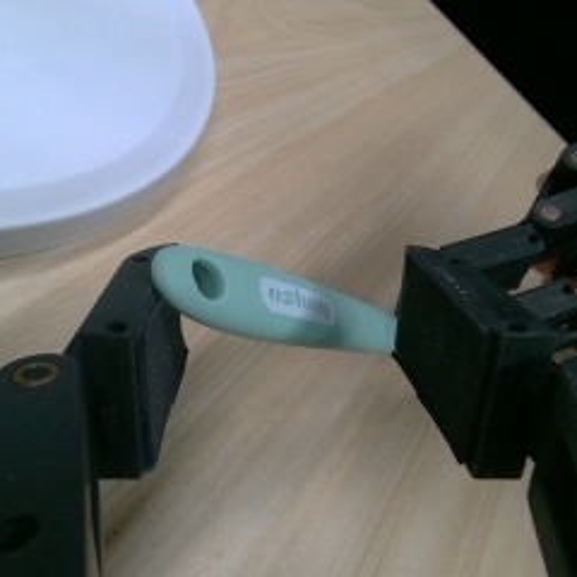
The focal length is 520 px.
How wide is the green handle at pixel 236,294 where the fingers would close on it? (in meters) Probably around 0.013 m.
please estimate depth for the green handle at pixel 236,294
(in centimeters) 8.8 cm or so.
